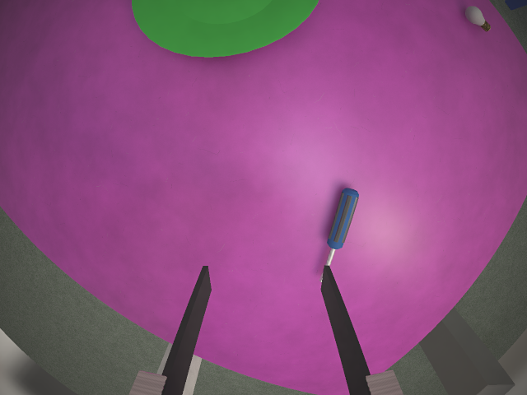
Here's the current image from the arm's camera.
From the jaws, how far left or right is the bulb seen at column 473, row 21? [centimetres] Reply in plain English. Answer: Centering the tool tip on the bulb seen at column 473, row 21 calls for a sideways translation of 27.4 centimetres to the right.
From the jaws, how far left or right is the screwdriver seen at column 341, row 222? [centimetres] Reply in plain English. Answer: Centering the tool tip on the screwdriver seen at column 341, row 222 calls for a sideways translation of 7.7 centimetres to the right.
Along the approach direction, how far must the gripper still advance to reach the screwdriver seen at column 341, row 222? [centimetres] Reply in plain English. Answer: The approach-axis offset between the TCP and the screwdriver seen at column 341, row 222 is 7.6 centimetres.
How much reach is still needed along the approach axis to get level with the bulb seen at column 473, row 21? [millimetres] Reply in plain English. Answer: Depth-wise, along the approach, the bulb seen at column 473, row 21 lies in front of the fingers by 92 millimetres.
